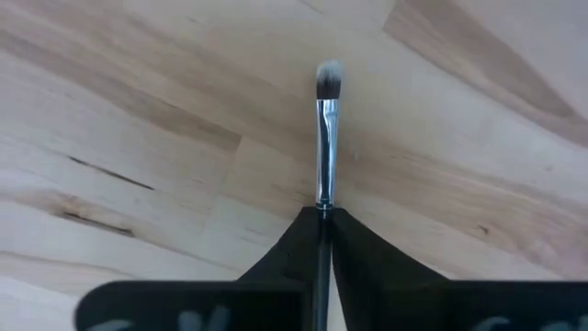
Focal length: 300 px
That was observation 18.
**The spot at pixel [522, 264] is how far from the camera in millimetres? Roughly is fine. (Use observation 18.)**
About 102 mm.

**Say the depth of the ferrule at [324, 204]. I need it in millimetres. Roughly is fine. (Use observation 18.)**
About 88 mm.

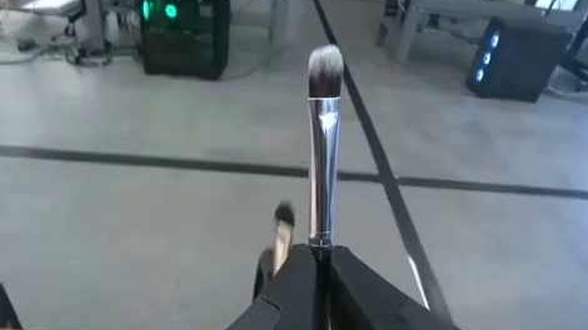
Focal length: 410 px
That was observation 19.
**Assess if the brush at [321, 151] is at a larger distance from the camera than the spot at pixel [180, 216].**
Nope.

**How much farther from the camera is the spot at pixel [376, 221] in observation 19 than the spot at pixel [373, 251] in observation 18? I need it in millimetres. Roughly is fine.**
1562 mm.

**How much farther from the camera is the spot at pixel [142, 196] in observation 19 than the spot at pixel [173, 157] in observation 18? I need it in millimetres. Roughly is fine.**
1478 mm.

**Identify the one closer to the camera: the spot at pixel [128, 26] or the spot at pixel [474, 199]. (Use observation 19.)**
The spot at pixel [474, 199].

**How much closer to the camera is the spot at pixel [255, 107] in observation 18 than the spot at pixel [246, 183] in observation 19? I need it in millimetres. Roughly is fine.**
1650 mm.

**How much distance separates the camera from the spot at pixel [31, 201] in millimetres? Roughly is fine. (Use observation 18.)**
About 82 mm.

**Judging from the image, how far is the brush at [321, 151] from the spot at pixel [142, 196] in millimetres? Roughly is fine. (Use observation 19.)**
About 1580 mm.

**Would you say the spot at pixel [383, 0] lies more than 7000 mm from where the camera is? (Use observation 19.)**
Nope.

